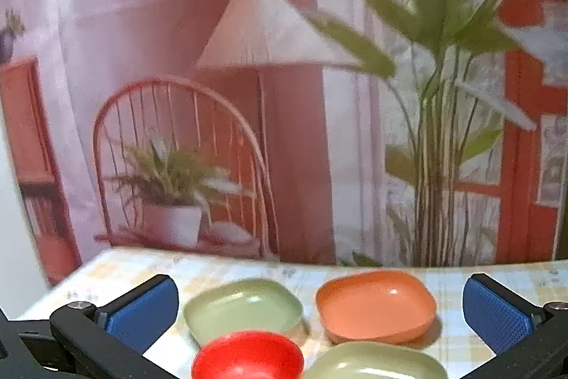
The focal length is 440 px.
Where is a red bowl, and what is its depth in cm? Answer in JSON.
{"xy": [241, 364], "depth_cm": 45.6}
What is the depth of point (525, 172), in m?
0.642
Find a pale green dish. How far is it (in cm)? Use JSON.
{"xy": [352, 369], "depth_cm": 45.0}
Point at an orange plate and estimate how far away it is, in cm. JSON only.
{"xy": [382, 306], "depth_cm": 56.6}
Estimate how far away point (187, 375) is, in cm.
46.2
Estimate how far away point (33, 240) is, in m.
1.012
